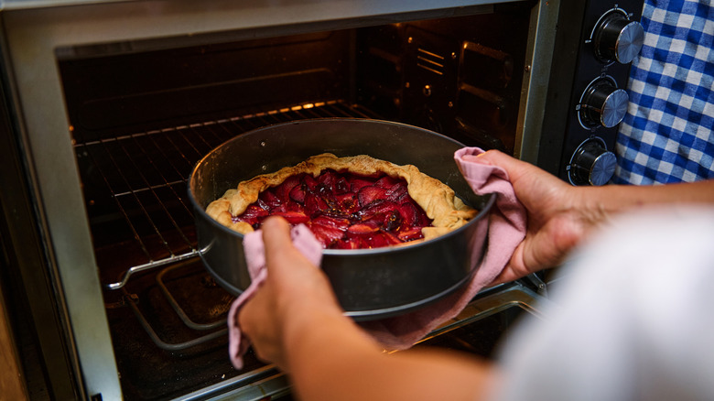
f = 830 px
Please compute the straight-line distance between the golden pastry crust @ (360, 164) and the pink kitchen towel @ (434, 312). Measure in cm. It comes to 17.9 cm.
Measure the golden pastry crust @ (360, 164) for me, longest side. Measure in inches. About 9.2 in.
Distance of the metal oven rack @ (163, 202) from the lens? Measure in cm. Looks like 90.9 cm.
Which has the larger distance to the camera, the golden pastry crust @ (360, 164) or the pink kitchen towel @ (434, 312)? The golden pastry crust sits farther back.
